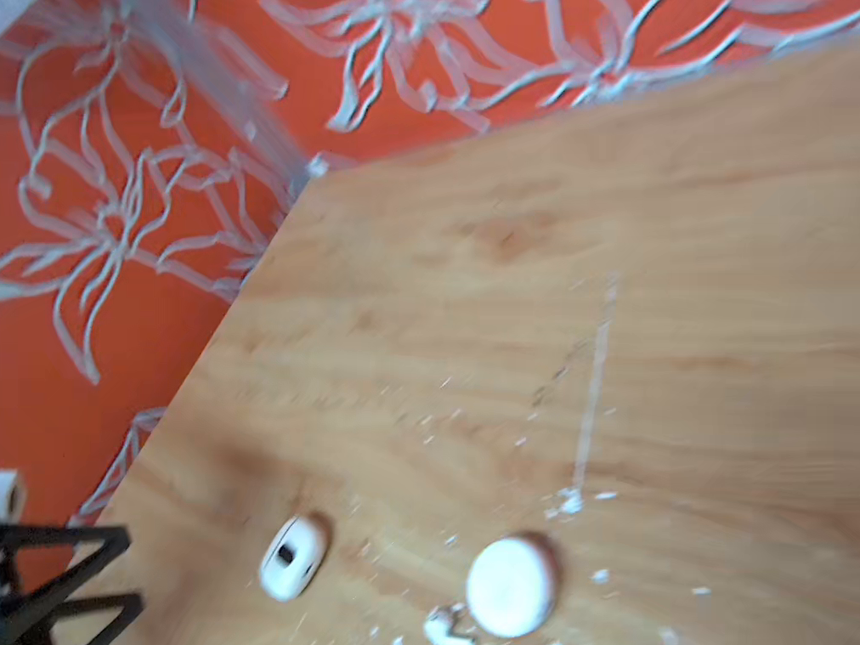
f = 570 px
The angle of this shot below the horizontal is 36 degrees.
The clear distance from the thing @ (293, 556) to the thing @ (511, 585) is 14.4cm.
